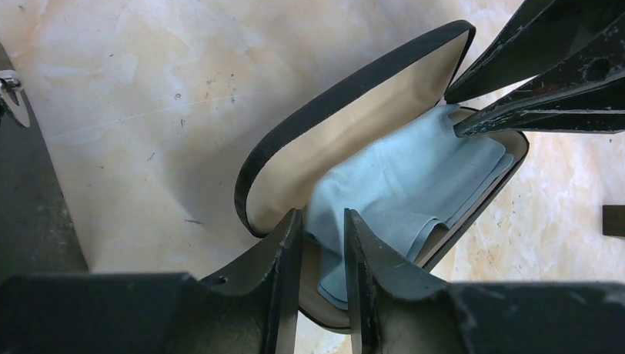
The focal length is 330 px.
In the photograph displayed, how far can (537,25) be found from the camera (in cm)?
14.4

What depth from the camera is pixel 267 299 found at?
0.068m

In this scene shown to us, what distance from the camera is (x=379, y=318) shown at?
0.063m

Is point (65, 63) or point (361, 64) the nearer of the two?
point (65, 63)

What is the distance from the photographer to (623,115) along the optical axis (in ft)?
0.497

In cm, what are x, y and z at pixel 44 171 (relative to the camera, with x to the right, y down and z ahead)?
(-9.4, -0.2, 11.9)

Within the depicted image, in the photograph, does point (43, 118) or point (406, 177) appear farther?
point (406, 177)

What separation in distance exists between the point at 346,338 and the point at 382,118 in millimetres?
124

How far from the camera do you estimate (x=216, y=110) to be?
157 mm

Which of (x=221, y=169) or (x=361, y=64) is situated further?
(x=361, y=64)

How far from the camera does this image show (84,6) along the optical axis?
0.136m

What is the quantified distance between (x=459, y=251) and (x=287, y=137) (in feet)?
0.536

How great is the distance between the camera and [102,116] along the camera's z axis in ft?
0.447

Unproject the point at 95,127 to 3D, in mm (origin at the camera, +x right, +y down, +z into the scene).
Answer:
(-87, -20, 135)

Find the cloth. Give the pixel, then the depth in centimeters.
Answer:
[406,175], 18.0 centimeters

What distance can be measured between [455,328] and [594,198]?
378 millimetres

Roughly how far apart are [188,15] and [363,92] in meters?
0.091

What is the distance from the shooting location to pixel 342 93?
5.08 inches
